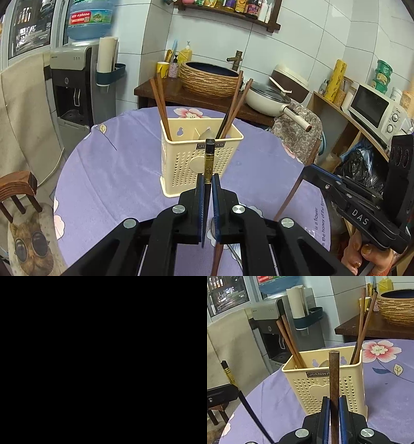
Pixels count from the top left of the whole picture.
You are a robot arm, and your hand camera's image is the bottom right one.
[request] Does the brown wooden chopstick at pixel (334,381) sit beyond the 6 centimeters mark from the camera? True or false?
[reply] True.
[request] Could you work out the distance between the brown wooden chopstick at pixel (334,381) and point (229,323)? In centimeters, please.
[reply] 106.5 centimeters.
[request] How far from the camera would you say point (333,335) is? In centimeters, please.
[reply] 106.1 centimeters.
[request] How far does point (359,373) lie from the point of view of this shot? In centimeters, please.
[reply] 26.0 centimeters.
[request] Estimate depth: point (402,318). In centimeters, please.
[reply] 66.6 centimeters.
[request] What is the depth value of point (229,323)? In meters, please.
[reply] 0.994 meters.
